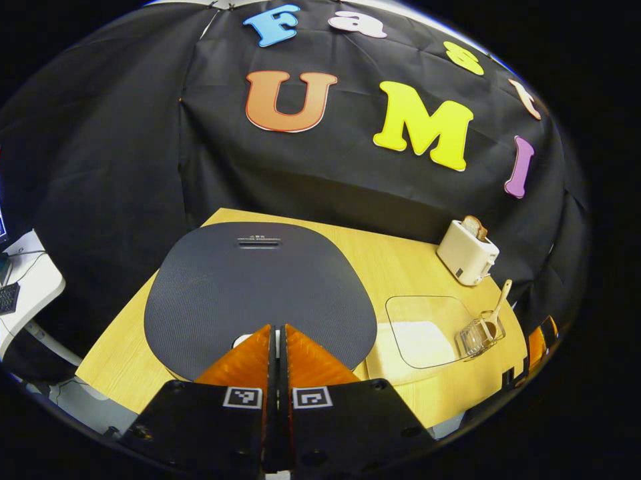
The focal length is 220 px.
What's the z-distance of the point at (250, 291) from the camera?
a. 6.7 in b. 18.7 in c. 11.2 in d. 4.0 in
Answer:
a.
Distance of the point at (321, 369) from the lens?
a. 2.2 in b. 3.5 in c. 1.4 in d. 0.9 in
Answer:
b.
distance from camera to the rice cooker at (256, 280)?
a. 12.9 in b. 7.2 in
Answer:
b.
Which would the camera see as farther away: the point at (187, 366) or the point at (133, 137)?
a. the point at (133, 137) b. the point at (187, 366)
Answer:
a.
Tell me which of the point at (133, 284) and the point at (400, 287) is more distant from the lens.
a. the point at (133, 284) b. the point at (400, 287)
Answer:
a.
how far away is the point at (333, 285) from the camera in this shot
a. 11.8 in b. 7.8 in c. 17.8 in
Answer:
b.
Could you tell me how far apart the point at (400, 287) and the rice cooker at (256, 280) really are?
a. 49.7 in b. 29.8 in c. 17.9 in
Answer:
c.
